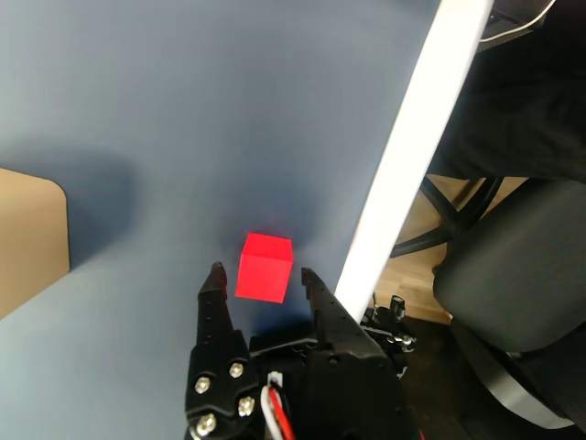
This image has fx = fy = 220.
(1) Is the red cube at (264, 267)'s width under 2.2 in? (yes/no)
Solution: yes
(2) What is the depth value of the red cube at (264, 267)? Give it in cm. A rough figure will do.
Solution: Its depth is about 14 cm.
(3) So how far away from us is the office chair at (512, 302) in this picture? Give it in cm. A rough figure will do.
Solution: 39 cm or so.
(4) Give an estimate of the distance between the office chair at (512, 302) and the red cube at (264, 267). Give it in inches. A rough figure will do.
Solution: They're about 19 in apart.
